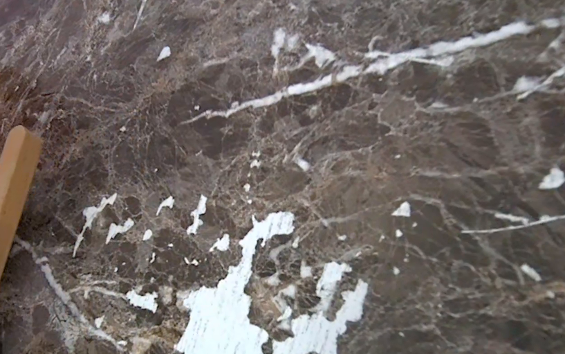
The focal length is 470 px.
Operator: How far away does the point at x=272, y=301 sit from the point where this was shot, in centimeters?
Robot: 20.1
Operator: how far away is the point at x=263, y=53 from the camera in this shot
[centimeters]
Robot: 26.7
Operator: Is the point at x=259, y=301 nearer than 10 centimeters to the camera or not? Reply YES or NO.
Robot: NO.
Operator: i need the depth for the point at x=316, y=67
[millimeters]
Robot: 246
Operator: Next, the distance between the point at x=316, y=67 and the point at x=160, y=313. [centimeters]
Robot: 13.9
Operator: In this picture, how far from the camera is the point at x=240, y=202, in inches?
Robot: 9.1
